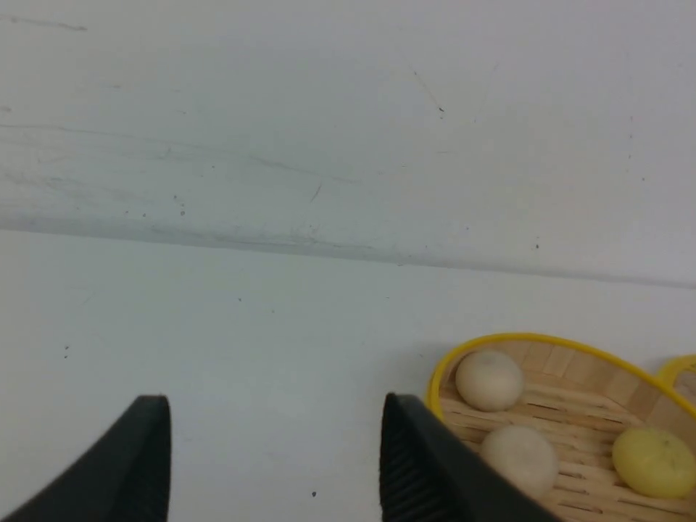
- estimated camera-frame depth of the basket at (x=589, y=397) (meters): 0.577
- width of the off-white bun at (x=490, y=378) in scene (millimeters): 53
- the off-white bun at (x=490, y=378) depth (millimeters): 530
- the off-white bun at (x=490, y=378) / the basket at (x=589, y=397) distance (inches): 4.6
